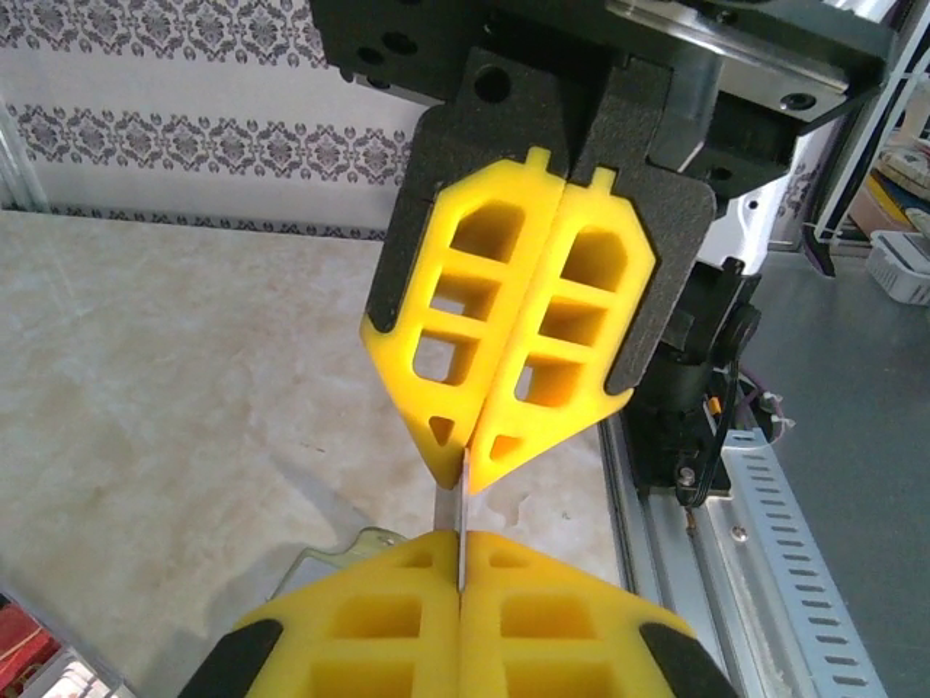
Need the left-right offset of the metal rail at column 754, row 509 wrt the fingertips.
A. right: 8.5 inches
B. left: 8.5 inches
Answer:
A. right: 8.5 inches
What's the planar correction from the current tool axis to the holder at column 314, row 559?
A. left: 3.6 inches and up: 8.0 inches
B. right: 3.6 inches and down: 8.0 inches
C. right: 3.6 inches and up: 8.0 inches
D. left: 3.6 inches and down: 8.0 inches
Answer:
D. left: 3.6 inches and down: 8.0 inches
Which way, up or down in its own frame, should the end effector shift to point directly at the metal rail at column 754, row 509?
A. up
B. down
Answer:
B. down
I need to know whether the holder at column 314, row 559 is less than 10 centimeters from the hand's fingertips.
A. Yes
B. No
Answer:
B. No
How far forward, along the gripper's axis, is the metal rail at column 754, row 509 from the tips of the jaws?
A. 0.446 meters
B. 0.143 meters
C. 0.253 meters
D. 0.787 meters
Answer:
C. 0.253 meters
